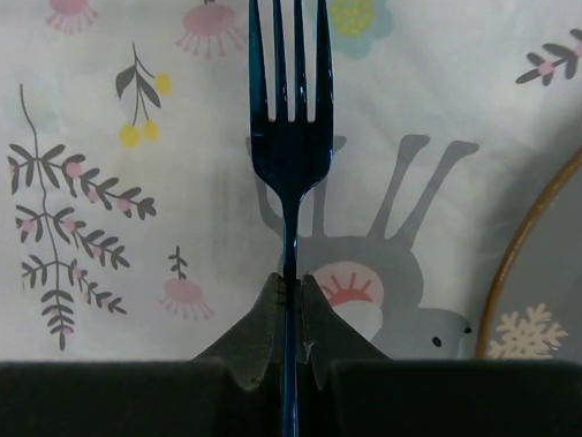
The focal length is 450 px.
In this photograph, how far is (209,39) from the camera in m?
0.15

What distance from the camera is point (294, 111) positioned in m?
0.14

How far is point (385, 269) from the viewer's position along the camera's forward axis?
0.15 m

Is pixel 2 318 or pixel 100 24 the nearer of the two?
pixel 100 24

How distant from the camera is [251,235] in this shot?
16.3 cm

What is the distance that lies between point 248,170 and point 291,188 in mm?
26

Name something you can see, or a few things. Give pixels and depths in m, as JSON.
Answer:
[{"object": "blue fork", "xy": [292, 152], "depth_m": 0.133}]

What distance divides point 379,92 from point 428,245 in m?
0.05

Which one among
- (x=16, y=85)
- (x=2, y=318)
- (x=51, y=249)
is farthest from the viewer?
(x=2, y=318)

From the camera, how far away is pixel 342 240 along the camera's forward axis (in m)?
0.15

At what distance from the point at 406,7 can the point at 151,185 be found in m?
0.11

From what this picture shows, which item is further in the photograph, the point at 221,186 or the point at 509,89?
the point at 221,186

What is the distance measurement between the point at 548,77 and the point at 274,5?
3.13 inches

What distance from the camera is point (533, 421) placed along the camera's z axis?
31 millimetres

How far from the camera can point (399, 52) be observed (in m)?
0.13

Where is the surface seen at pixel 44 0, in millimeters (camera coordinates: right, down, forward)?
(-89, -78, 161)

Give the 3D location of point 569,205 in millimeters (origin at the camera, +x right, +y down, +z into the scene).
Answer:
(75, -3, 120)

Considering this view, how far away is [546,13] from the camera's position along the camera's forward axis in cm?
11.8
